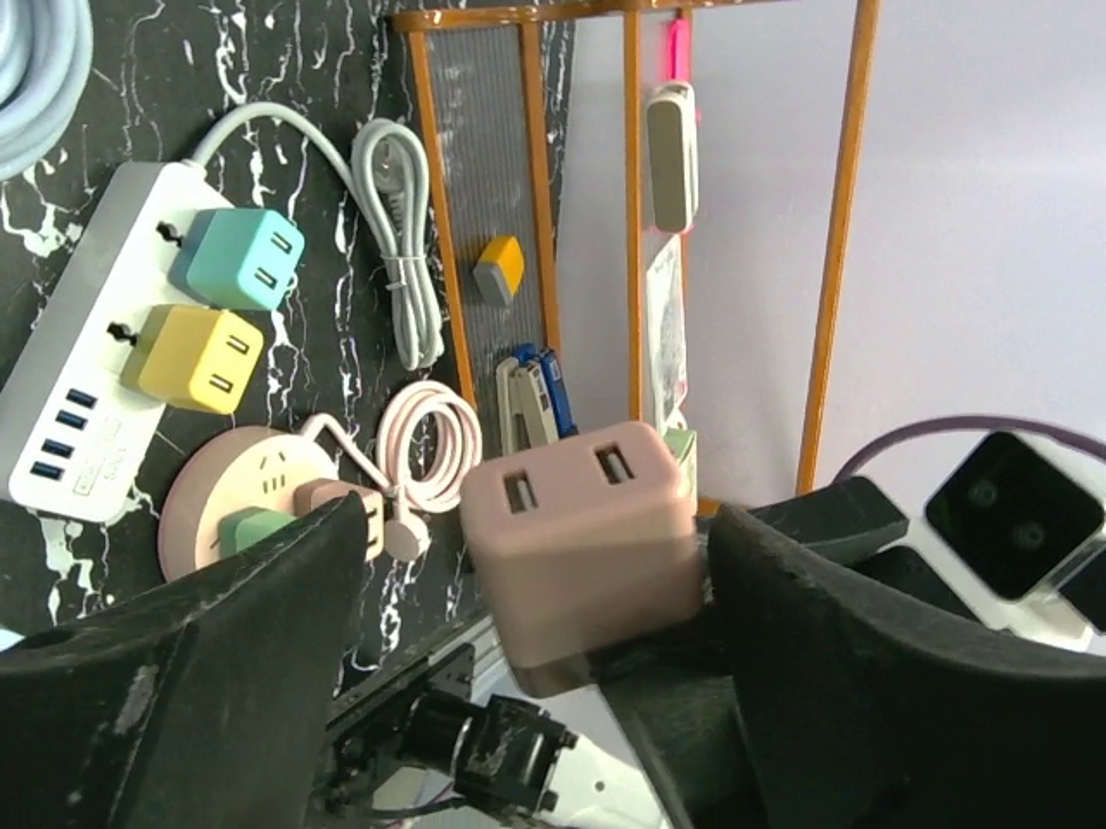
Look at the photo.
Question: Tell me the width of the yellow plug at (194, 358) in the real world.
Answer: 5.0 cm.

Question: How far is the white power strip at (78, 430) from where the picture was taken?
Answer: 27.2 cm.

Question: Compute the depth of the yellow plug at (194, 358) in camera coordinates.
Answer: 27.2 cm.

